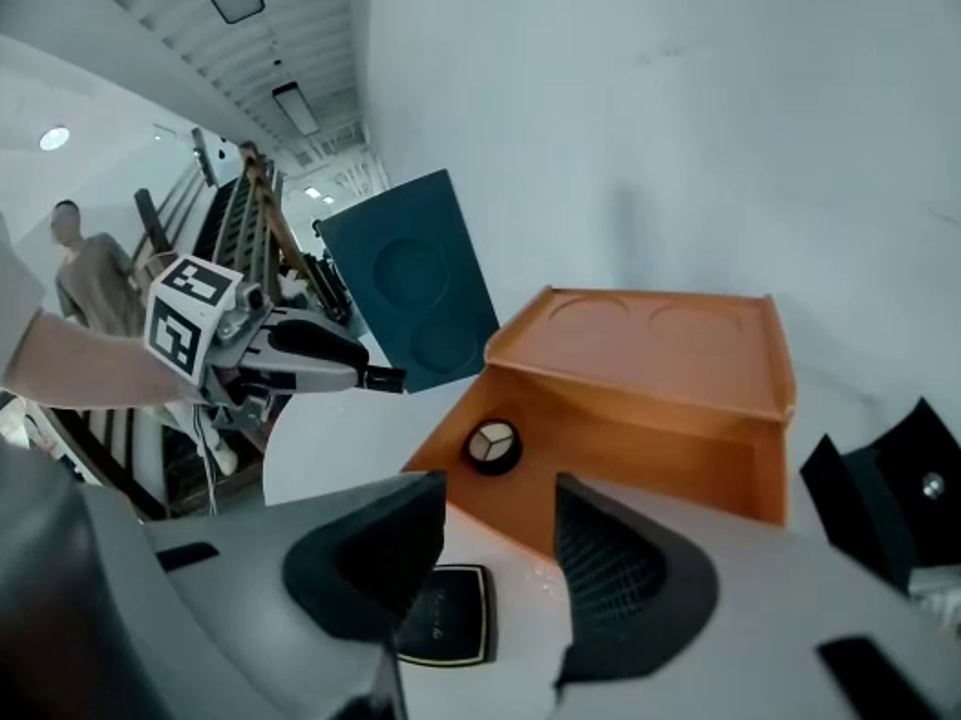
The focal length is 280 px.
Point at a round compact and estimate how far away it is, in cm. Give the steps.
Position in the image: (494, 444)
Endpoints: (471, 463), (515, 433)
Size in pixels = √((515 - 471)² + (463 - 433)²) = 53 px
Actual size ≈ 4.6 cm
Distance from the camera = focal length × actual size / size in pixels = 280 × 4.6 / 53 = 24.3 cm
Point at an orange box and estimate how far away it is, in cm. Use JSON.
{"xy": [662, 393], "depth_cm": 17.0}
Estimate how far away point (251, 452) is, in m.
1.295
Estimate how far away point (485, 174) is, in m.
0.661
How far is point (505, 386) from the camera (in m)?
0.272
